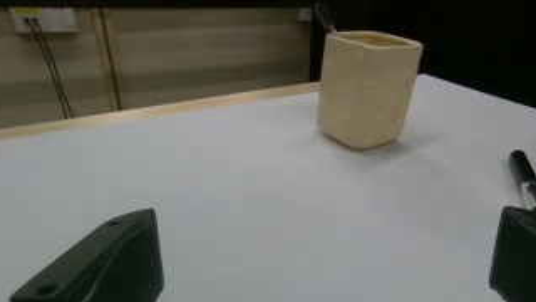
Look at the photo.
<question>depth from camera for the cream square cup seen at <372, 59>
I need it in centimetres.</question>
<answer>The range from the camera to the cream square cup seen at <372, 59> is 34.2 centimetres.</answer>
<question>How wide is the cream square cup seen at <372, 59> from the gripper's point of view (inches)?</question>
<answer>The cream square cup seen at <372, 59> is roughly 3.8 inches across.</answer>
